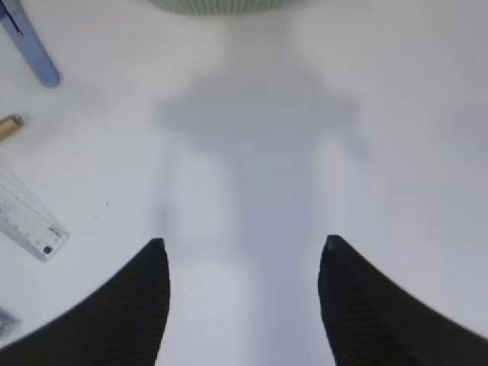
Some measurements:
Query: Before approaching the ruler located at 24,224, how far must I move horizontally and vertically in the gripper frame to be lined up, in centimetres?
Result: 17.3 cm to the left / 9.4 cm down
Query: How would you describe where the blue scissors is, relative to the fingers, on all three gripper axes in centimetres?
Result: 18.3 cm to the left / 5.7 cm up / 23.8 cm forward
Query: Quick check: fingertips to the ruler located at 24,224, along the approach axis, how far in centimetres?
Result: about 16.4 cm
